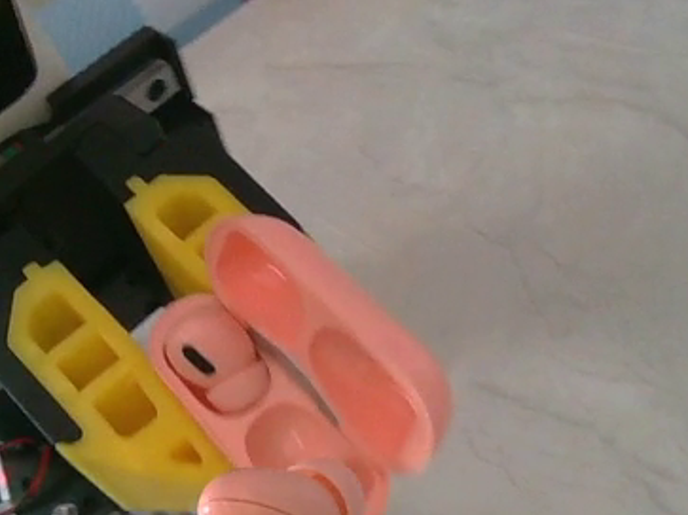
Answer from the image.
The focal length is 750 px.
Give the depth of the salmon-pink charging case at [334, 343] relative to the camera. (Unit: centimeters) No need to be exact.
13

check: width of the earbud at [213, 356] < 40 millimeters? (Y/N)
Y

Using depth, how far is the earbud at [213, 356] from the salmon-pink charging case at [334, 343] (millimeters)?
24

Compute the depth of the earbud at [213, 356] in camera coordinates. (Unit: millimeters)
140

